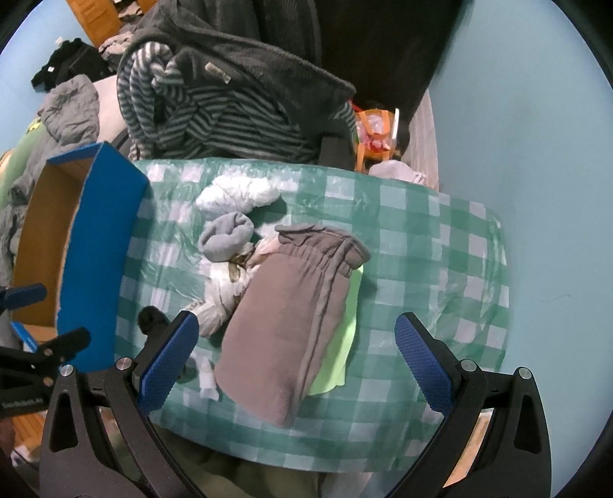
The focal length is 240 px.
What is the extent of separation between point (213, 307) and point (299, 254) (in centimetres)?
10.4

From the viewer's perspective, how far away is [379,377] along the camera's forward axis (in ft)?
0.752

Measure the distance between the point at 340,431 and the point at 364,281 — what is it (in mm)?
186

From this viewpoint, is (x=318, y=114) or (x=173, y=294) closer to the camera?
(x=173, y=294)

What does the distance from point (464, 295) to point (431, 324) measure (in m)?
0.062

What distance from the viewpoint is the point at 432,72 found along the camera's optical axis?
607 mm

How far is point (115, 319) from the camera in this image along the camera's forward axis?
0.256 meters

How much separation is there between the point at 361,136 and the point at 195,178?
0.653 meters

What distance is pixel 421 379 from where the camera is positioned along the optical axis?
0.247 ft

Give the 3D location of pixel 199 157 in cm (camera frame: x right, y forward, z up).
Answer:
(-25.0, 54.3, 23.3)

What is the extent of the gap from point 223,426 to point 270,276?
0.207 metres

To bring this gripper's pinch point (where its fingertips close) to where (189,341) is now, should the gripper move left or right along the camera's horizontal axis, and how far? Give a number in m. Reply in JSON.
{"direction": "left", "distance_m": 0.050}

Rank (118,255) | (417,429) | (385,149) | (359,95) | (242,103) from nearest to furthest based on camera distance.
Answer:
1. (417,429)
2. (118,255)
3. (242,103)
4. (385,149)
5. (359,95)

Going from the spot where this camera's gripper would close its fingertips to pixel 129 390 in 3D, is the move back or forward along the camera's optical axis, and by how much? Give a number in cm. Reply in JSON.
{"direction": "back", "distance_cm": 7.8}

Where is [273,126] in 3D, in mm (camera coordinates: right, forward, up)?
(-48, 437, 247)

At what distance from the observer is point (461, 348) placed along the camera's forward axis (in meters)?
0.226

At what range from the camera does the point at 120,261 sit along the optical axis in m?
0.266

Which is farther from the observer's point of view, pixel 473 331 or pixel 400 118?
pixel 400 118

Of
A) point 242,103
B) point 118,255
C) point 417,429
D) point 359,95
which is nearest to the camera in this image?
point 417,429

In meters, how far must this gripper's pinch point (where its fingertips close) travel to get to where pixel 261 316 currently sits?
0.081

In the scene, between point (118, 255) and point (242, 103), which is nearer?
point (118, 255)

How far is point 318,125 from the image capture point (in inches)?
15.18

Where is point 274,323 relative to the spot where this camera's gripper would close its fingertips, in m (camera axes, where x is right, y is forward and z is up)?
(-0.020, 0.066, -0.028)

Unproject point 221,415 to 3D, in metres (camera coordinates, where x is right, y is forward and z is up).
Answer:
(-0.092, 0.226, -0.206)

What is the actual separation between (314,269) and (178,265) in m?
0.180

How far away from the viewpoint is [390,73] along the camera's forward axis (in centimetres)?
69.9

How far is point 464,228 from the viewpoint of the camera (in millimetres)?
263
